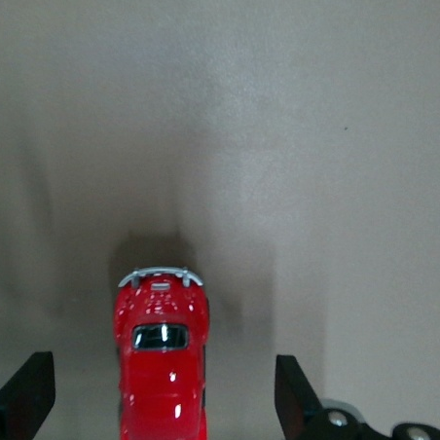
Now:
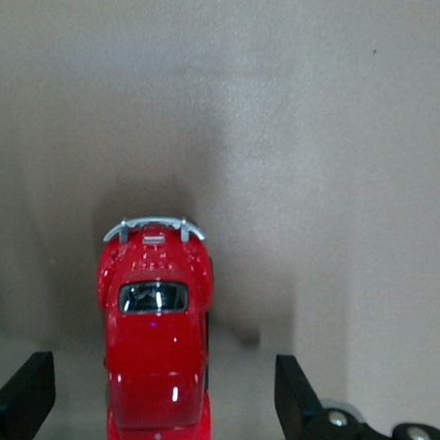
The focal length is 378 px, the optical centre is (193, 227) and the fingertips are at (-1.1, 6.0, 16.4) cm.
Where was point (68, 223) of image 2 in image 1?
[88, 266]
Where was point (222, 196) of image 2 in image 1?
[217, 245]
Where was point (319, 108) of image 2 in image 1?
[300, 174]
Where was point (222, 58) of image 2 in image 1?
[218, 135]
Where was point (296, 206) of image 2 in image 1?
[280, 254]
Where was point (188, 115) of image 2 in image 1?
[189, 180]
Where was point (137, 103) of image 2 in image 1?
[143, 168]
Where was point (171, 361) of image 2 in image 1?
[175, 388]
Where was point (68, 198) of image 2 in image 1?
[88, 245]
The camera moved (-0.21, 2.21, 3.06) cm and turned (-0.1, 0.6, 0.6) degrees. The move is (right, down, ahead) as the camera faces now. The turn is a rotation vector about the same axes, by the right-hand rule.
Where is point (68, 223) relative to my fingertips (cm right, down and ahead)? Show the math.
In image 1: (88, 266)
Lens distortion: small
Without the rotation = (88, 266) rotated by (0.1, -0.6, -0.6) degrees = (84, 267)
Disparity in y = 267 - 223 = 44 px
Pixels from centre = 267 - 227 = 40 px
Depth = (focal length * move down - pixels from centre * move ahead) / disparity = (378 * 2.21 - 40 * 3.06) / 44 = (835.38 - 122.4) / 44 = 712.98 / 44 = 16.2 cm
Right of the camera = (x - centre x) * depth / focal length = (68 - 193) * 16.2 / 378 = -5.4 cm
Down from the camera = (y - centre y) * depth / focal length = (223 - 227) * 16.2 / 378 = -0.2 cm
From the fingertips = (right, down, depth) - fingertips = (-5.4, -0.2, 16.2) - (-1.1, 6.0, 16.4) = (-4.3, -6.2, -0.2) cm
Would the fingertips close on that exact spot? no
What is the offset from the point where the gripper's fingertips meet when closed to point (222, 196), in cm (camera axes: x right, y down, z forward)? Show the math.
In image 1: (217, 245)
Lens distortion: small
Without the rotation = (217, 245) rotated by (0.1, -0.6, -0.6) degrees = (213, 244)
Disparity in y = 244 - 196 = 48 px
Pixels from centre = 244 - 227 = 17 px
Depth = (focal length * move down - pixels from centre * move ahead) / disparity = (378 * 2.21 - 17 * 3.06) / 48 = (835.38 - 52.02) / 48 = 783.36 / 48 = 16.3 cm
Right of the camera = (x - centre x) * depth / focal length = (222 - 193) * 16.3 / 378 = 1.3 cm
Down from the camera = (y - centre y) * depth / focal length = (196 - 227) * 16.3 / 378 = -1.3 cm
From the fingertips = (right, down, depth) - fingertips = (1.3, -1.3, 16.3) - (-1.1, 6.0, 16.4) = (2.4, -7.3, -0.1) cm
Would the fingertips close on that exact spot? no
